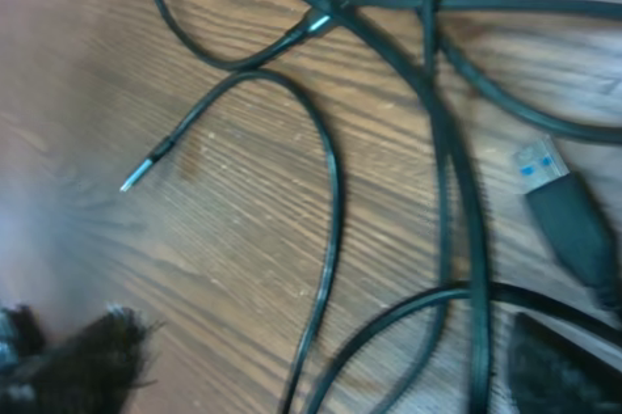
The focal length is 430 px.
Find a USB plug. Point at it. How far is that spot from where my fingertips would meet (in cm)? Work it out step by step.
Where the fingertips would meet: pixel (328, 332), depth ~ 9.5 cm
USB plug: pixel (567, 215), depth ~ 11.5 cm
Ahead = object depth - fingertip depth = 11.5 - 9.5 = 2.0 cm
Right of the fingertips ~ 6.5 cm
Down from the fingertips ~ -2.4 cm
Total distance = sqrt(ahead**2 + right**2 + down**2) = sqrt(2.0**2 + 6.5**2 + (-2.4)**2) = 7.2 cm
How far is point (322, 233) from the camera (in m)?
0.183
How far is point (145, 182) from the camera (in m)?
0.280
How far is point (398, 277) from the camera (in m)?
0.160
